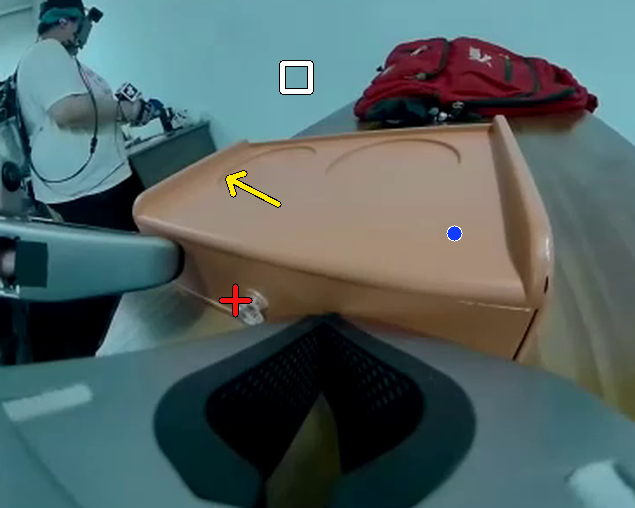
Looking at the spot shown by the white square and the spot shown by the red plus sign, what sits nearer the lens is the spot shown by the red plus sign.
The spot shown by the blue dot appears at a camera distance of 0.100 metres.
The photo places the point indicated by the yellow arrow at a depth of 0.181 metres.
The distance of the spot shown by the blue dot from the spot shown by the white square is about 1.005 metres.
